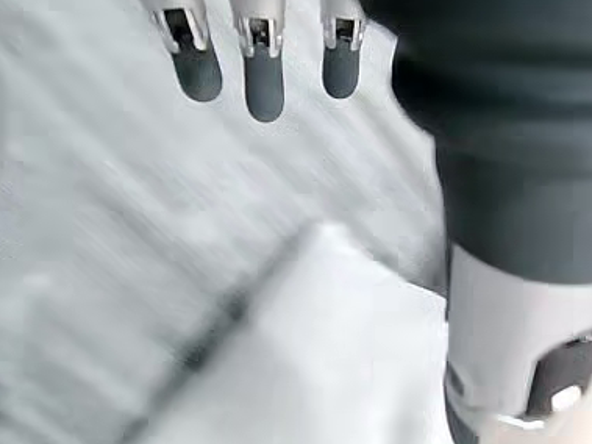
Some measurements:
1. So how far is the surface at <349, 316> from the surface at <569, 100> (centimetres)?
53.9 cm.
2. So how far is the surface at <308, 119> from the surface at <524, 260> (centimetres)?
63.2 cm.
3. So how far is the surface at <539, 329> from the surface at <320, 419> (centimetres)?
46.1 cm.
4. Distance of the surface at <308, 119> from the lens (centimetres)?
67.8 cm.
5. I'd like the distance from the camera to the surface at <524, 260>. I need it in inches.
2.6 in.
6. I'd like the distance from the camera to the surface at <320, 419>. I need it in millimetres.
495 mm.
